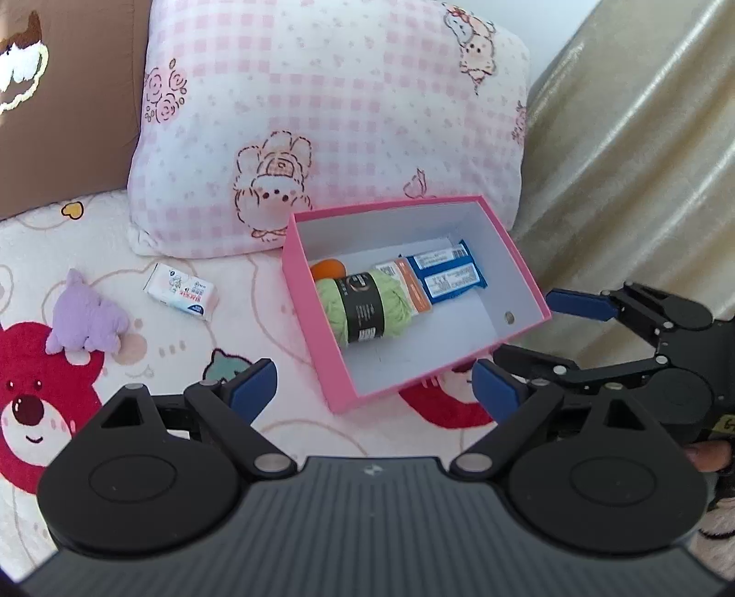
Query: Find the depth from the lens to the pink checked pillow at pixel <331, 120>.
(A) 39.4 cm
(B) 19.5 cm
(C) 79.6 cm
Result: A
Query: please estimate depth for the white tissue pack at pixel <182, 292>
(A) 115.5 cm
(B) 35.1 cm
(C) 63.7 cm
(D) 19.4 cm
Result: B
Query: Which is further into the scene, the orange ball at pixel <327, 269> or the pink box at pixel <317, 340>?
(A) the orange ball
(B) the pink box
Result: A
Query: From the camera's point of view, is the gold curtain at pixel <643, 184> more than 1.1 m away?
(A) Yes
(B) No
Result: B
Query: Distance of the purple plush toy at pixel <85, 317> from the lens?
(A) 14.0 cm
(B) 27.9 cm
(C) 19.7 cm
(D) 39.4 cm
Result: B
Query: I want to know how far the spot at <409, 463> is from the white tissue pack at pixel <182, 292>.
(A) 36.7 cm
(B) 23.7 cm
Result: A
